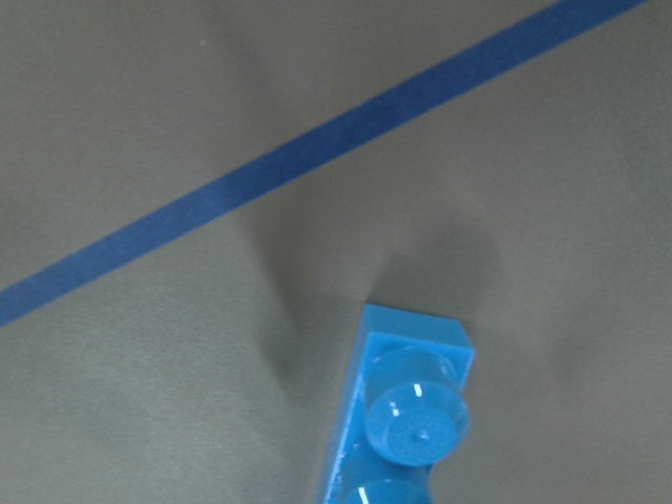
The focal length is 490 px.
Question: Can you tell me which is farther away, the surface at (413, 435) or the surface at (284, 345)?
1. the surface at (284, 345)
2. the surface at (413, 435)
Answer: 1. the surface at (284, 345)

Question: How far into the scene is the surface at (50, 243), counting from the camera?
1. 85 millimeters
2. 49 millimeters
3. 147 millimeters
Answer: 3. 147 millimeters

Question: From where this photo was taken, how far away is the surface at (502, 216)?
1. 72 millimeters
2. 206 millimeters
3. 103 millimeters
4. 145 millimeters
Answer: 4. 145 millimeters

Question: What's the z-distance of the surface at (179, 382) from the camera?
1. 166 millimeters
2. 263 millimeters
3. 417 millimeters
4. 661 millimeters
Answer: 1. 166 millimeters

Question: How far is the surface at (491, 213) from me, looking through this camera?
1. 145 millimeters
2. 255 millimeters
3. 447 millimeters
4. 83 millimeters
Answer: 1. 145 millimeters

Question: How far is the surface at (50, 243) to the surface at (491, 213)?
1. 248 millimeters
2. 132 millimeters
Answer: 2. 132 millimeters

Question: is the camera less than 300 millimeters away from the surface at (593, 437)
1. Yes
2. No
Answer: 1. Yes

